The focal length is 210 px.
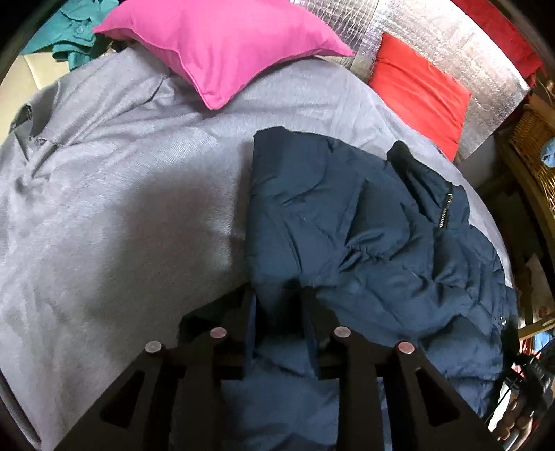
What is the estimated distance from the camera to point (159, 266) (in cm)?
13.7

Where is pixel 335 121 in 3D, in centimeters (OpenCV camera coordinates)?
(9.7, -19.5, 31.1)

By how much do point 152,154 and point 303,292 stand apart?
0.636ft

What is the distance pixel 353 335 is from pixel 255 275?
6.2 centimetres

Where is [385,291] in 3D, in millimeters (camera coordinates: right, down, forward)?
(74, 37, 130)

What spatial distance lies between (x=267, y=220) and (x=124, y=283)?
11.4cm

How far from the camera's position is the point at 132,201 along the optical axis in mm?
152

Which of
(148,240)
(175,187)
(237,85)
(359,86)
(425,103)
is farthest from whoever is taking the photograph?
(425,103)

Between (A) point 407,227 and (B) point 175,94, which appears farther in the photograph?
(B) point 175,94

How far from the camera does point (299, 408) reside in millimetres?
103

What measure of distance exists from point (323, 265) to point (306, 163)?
0.261ft

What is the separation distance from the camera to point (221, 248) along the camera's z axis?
6.19 inches

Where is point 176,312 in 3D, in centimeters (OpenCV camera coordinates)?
(-6.8, 5.1, 12.7)

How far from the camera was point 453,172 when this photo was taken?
432mm

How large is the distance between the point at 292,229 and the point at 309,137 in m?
0.097

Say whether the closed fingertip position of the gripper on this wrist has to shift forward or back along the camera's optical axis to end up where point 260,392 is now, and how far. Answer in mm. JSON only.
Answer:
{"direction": "back", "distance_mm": 26}

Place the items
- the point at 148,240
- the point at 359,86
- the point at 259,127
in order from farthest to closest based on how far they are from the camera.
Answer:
the point at 359,86
the point at 259,127
the point at 148,240

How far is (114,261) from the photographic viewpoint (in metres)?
0.128

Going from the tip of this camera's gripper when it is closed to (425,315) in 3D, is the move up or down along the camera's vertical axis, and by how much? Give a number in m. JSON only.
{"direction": "down", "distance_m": 0.025}

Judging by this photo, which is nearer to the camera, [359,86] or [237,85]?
[237,85]

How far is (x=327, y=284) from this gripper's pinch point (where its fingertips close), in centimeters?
3.2

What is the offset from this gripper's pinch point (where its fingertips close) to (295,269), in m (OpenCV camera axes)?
(0.010, -0.016, -0.009)

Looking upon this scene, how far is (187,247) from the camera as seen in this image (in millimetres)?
150

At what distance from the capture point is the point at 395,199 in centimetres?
17.5

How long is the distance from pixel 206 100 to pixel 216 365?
24.1cm

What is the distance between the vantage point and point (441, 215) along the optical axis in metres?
0.199

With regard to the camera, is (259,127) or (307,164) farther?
(259,127)
